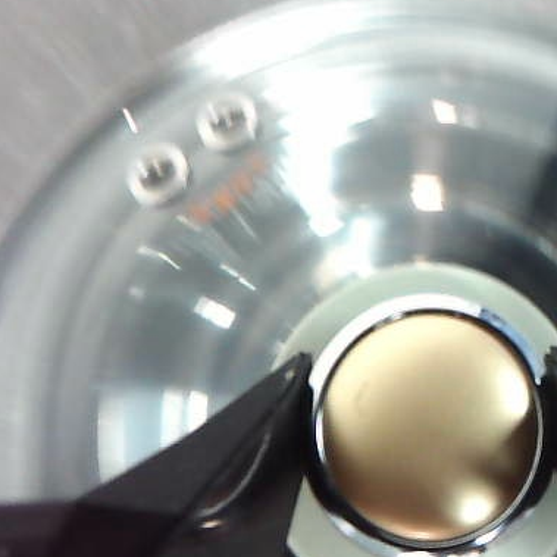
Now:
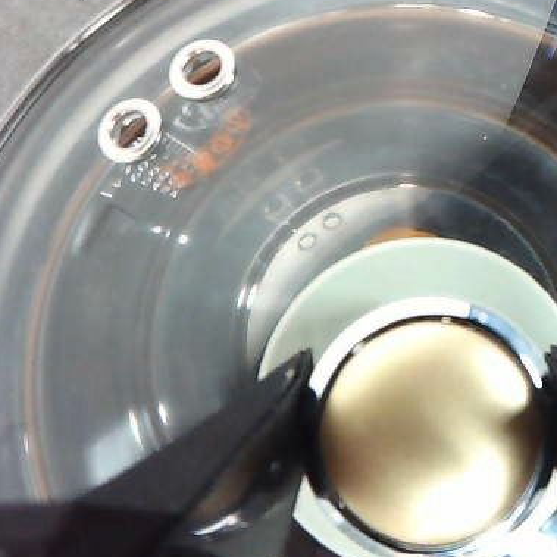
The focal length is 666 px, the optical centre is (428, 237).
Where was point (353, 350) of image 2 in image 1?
moved
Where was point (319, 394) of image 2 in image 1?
moved
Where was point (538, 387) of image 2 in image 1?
moved
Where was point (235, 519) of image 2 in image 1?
on the gripper
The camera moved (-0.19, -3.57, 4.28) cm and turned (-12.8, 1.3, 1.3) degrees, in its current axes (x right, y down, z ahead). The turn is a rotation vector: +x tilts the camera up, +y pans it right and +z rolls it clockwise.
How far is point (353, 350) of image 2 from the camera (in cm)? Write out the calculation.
Match in image 1: it moved, so can't triangulate
Depth by eye ≈ 10.1 cm
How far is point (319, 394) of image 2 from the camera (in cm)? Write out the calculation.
Match in image 1: it moved, so can't triangulate
Depth by eye ≈ 10.1 cm
